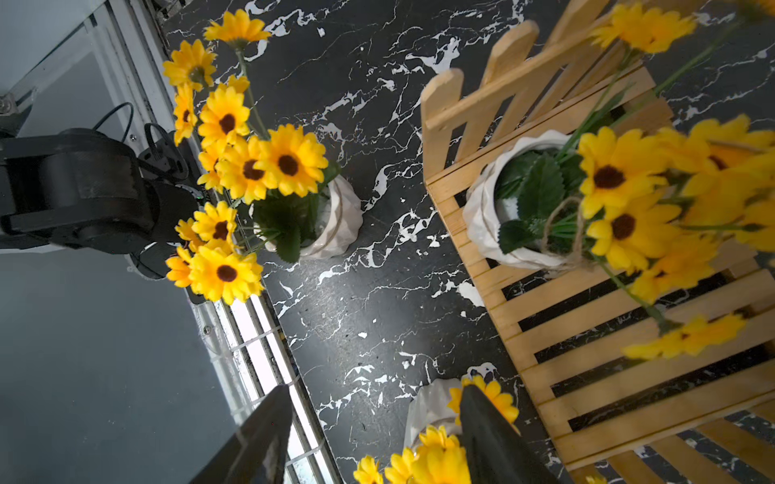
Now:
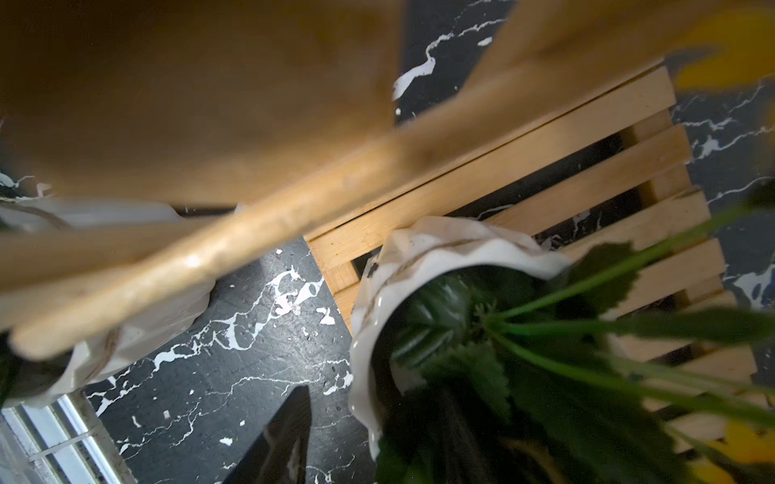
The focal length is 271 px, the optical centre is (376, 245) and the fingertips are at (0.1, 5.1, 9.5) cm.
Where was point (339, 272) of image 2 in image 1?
[447, 203]
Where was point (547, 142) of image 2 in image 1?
[578, 113]
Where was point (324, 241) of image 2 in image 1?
[438, 184]
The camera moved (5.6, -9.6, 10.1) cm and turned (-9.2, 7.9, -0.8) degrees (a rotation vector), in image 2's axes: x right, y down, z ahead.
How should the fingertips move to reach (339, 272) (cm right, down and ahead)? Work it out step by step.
Match in image 1: (447, 203)
Lens distortion: small
Corrected for the turn = (447, 203) rotated by (9.2, -7.9, 0.8) degrees = (411, 159)
Parallax in y = 159 - 272 = -113 px
Pixels from centre = 159 - 245 = -86 px
Depth = (focal length × move down - pixels from centre × move ahead) / parallax = (271 × (-9.6) - (-86) × 10.1) / (-113) = (-2601.6 - (-868.6)) / (-113) = -1733 / (-113) = 15.3 cm
Right of the camera = (x - centre x) × depth / focal length = (339 - 376) × 15.3 / 271 = -2.1 cm
Down from the camera = (y - centre y) × depth / focal length = (272 - 245) × 15.3 / 271 = 1.5 cm
Offset = (right, down, depth) - fingertips = (-2.1, 1.5, 15.3) - (0.1, 5.1, 9.5) = (-2.2, -3.6, 5.8) cm
Is that point where the fingertips would close? no
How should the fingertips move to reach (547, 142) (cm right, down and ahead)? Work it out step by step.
Match in image 1: (578, 113)
Lens distortion: small, but non-square pixels can throw off triangulation
Depth ≈ 14.5 cm
Right of the camera ≈ 9.2 cm
Down from the camera ≈ -5.2 cm
Offset = (right, down, depth) - fingertips = (9.2, -5.2, 14.5) - (0.1, 5.1, 9.5) = (9.1, -10.3, 5.0) cm
Is that point where the fingertips would close? no
